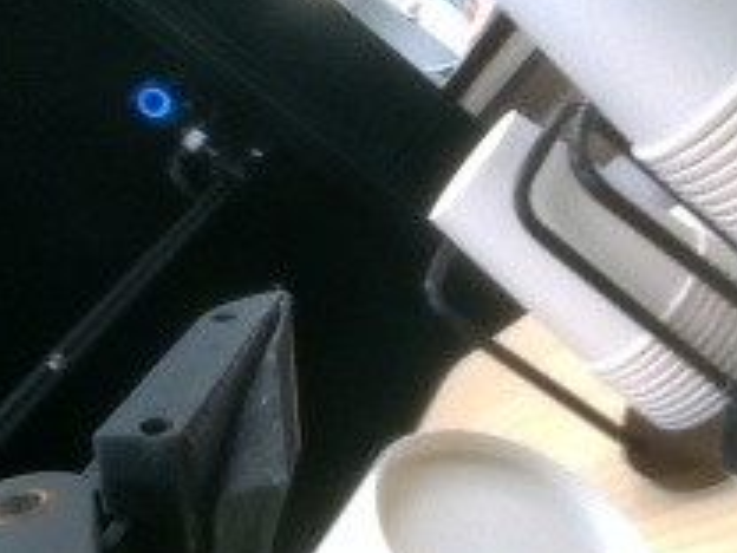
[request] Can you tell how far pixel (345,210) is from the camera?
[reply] 52.6 in
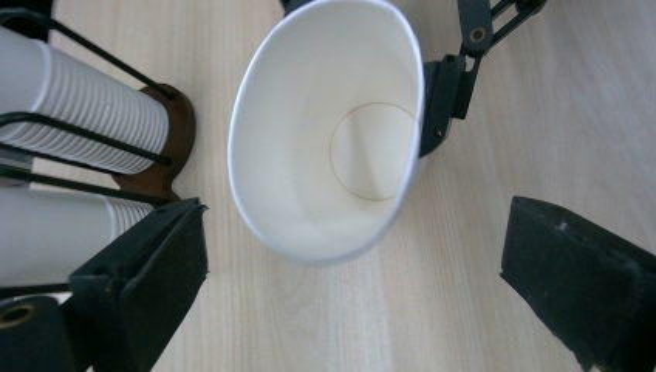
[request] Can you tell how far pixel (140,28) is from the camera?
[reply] 14.3 in
